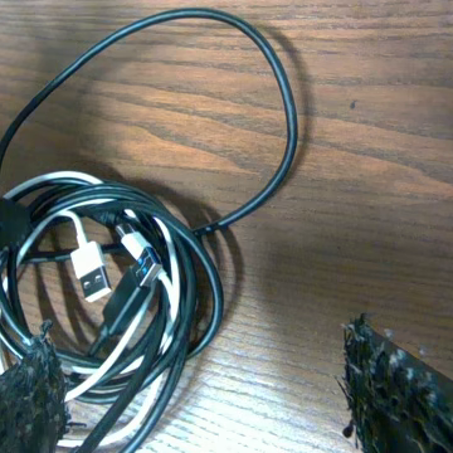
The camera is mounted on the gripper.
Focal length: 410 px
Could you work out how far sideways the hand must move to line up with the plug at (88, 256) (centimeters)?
From here, 4.8cm left.

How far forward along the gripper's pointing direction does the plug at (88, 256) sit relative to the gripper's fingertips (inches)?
Around 3.6in to go.

